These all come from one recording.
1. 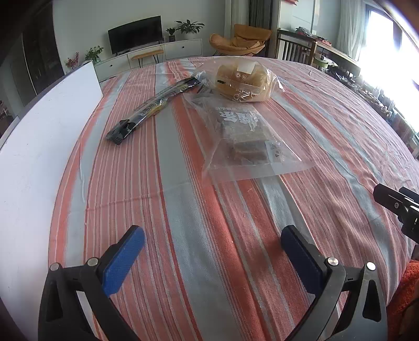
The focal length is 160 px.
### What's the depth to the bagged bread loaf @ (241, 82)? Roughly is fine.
Roughly 0.17 meters.

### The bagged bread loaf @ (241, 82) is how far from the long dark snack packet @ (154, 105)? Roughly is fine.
Around 0.12 meters, point to point.

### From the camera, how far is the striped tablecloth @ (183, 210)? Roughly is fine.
Maybe 0.12 meters.

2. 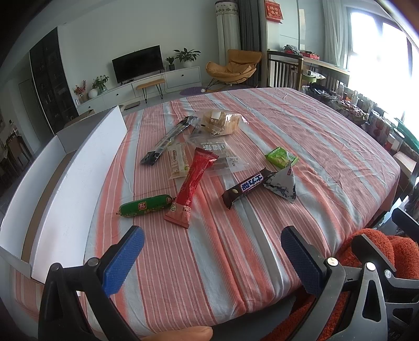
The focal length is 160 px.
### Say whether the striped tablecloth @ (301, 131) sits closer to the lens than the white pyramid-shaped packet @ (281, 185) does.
No.

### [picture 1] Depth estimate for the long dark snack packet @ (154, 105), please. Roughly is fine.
It's roughly 0.20 meters from the lens.

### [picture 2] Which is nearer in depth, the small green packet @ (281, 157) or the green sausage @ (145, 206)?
The closer one is the green sausage.

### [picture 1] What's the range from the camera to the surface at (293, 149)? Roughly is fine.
It's about 0.16 meters away.

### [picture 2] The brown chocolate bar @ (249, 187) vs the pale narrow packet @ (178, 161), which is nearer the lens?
Looks like the brown chocolate bar.

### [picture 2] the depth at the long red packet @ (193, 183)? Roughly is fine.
Its depth is about 0.25 meters.

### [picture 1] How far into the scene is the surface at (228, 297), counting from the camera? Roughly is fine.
I'd say 0.09 meters.

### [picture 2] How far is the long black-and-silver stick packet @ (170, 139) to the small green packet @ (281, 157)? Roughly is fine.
That's roughly 0.26 meters.

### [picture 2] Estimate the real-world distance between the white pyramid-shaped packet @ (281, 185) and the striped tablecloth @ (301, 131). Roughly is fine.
roughly 0.26 meters

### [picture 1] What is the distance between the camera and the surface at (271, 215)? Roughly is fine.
I'd estimate 0.12 meters.

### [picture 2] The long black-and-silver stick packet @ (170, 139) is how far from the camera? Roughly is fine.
It's 0.39 meters away.

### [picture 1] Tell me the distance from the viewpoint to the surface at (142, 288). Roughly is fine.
Looks like 0.09 meters.

